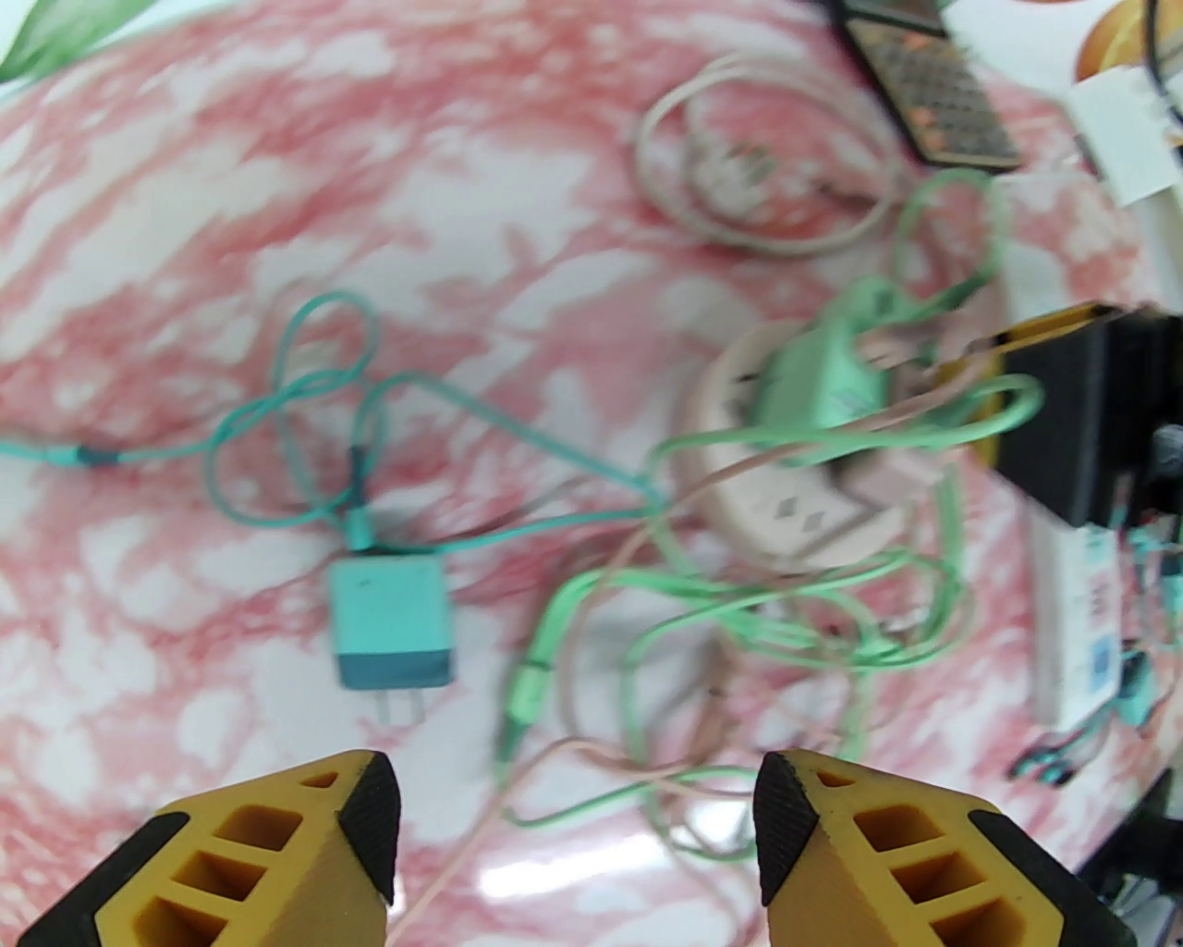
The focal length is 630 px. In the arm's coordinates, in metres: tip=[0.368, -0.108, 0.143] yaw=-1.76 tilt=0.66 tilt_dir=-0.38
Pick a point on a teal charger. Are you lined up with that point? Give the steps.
Teal charger: pixel (392, 607)
Spot straight below the gripper: (485, 661)
Offset right in the picture ~ -0.033 m
Offset up in the picture ~ 0.021 m
Picture right, in the arm's axes = (cos(yaw), sin(yaw)) = (cos(-1.76), sin(-1.76)) = (-0.188, -0.982)
Picture up, in the arm's axes = (-sin(yaw), cos(yaw)) = (0.982, -0.188)
Move = offset right * picture right + offset up * picture up = -0.033 * (-0.188, -0.982) + 0.021 * (0.982, -0.188) = (0.027, 0.028) m
Goal = tip + move = (0.368, -0.108) + (0.027, 0.028) = (0.395, -0.080) m
Length of the move = sqrt(0.027**2 + 0.028**2) = 0.039 m
Lined up (within 0.02 m)? 0.039 >= 0.02, so no
